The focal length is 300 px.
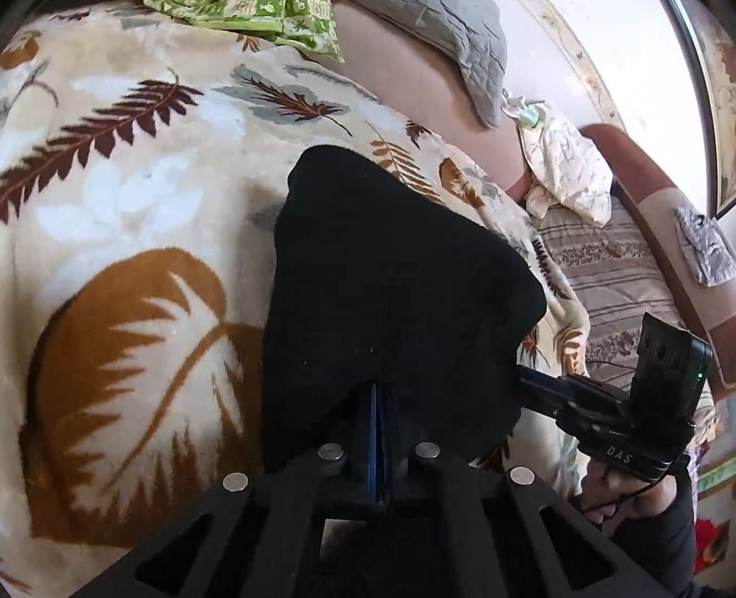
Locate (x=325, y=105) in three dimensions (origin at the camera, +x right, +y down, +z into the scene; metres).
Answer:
(-0.051, -0.232, 0.309)

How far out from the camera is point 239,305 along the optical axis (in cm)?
13.6

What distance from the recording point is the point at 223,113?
19.2 cm

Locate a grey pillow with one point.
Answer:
(439, 26)

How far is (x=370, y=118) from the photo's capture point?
0.38 metres

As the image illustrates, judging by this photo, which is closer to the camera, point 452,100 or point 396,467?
point 396,467

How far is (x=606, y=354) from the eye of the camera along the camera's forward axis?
0.48 m

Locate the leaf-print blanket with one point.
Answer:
(119,174)

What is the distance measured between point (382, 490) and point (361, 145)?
32.3 centimetres

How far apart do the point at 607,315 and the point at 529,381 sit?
534 mm

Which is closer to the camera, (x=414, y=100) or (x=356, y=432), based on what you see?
(x=356, y=432)

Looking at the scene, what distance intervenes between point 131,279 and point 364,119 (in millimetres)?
364

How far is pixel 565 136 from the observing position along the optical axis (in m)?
0.64

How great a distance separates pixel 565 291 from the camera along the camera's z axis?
495 mm

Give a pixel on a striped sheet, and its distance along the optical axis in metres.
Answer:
[612,273], 0.566 metres

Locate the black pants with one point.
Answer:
(390, 283)

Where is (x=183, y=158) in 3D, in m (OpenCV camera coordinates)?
(-0.116, -0.090, 0.152)

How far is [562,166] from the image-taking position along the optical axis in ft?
2.14

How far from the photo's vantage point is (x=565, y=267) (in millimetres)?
630

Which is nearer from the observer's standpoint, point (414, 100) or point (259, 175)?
point (259, 175)

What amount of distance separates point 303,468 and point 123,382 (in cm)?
8.1
